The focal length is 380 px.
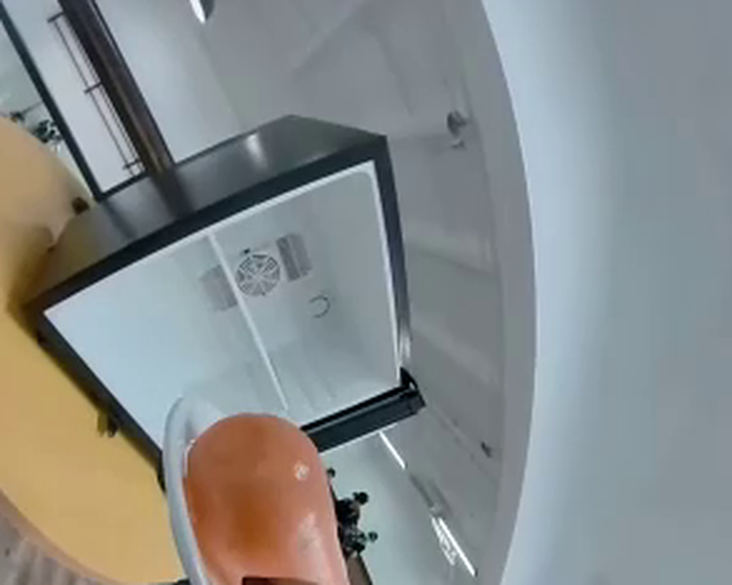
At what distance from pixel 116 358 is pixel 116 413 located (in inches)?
3.32

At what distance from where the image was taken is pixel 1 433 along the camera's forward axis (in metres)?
0.221

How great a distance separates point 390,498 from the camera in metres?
5.597

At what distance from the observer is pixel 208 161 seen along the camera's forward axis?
1.803 ft

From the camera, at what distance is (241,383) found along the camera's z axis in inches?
27.66

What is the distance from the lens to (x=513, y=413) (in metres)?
2.082

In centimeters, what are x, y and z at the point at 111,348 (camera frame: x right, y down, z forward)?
(-36.3, 6.8, 45.9)

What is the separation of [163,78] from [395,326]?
4399 mm

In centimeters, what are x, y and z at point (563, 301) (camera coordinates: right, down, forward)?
(86.8, 0.9, 173.7)

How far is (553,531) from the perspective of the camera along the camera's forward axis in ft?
8.255

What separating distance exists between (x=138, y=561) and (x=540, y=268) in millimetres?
1693

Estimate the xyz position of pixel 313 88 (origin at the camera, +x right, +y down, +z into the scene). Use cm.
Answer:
(-45.3, -227.5, 420.7)

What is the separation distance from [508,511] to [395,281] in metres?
2.517

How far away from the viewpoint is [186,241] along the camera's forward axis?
1.288ft

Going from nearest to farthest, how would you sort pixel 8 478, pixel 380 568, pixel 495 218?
pixel 8 478 < pixel 495 218 < pixel 380 568

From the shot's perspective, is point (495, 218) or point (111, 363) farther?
point (495, 218)

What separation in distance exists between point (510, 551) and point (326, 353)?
2679 mm

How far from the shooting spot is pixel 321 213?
0.685 m

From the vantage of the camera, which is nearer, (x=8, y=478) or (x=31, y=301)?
(x=8, y=478)

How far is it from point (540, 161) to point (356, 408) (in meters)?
1.287

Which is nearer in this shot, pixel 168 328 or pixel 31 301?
pixel 31 301

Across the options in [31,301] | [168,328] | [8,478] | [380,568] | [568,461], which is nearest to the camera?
[8,478]

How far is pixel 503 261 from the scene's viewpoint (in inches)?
71.55
